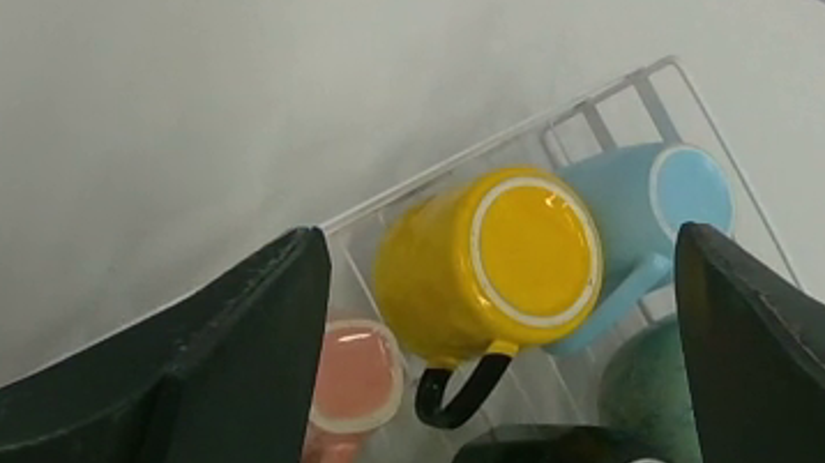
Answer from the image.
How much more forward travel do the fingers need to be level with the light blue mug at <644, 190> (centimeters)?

That'd be 17.6cm.

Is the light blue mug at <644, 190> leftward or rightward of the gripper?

Easy: right.

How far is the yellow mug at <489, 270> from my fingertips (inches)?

Around 9.7in to the yellow mug at <489, 270>.

